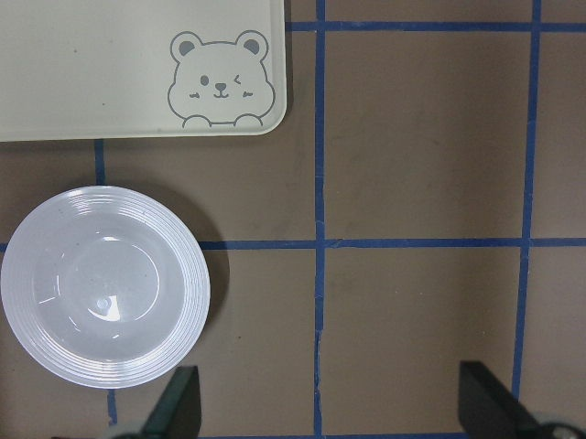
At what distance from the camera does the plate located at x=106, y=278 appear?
about 0.480 meters
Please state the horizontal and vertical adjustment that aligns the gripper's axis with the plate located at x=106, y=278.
0.225 meters left, then 0.044 meters down
